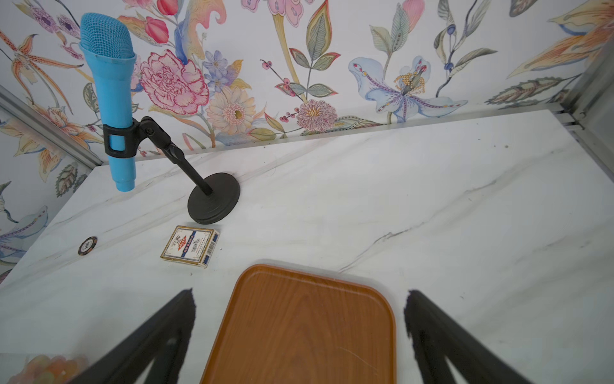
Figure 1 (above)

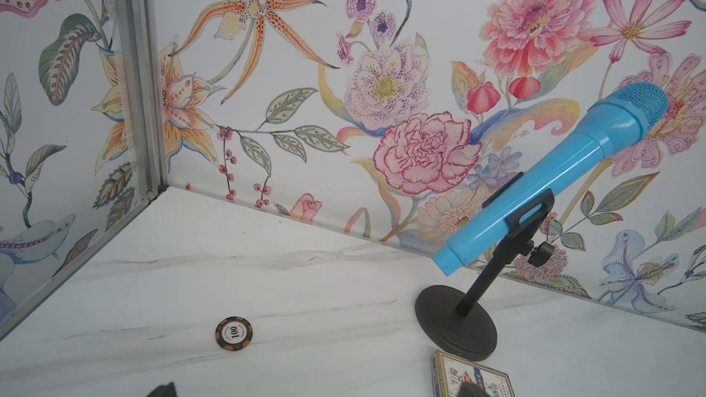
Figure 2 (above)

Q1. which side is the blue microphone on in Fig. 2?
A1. Right

